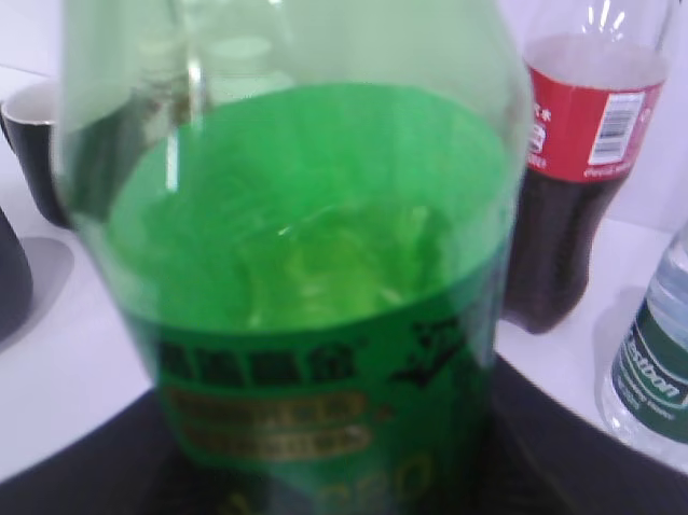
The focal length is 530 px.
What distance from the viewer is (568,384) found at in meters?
0.256

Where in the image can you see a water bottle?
(651, 366)

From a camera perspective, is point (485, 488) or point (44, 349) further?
point (44, 349)

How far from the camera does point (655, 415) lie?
8.25 inches

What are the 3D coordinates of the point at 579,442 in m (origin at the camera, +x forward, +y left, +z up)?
(0.070, -0.031, -0.024)

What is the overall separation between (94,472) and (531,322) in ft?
0.826

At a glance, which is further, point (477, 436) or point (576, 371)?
point (576, 371)

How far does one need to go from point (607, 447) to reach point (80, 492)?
0.208 feet

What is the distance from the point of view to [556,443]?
0.228 ft

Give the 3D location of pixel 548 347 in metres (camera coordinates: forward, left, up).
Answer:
(0.272, -0.104, -0.046)

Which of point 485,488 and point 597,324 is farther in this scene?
point 597,324

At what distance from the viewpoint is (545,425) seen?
2.93 inches

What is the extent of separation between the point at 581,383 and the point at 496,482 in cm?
21.5

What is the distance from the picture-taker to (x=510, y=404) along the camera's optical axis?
80mm

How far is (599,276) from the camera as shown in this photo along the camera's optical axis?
1.013 feet

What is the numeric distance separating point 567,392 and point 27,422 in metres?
0.253

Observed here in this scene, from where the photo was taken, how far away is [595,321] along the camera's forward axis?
28.4cm

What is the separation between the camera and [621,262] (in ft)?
1.043
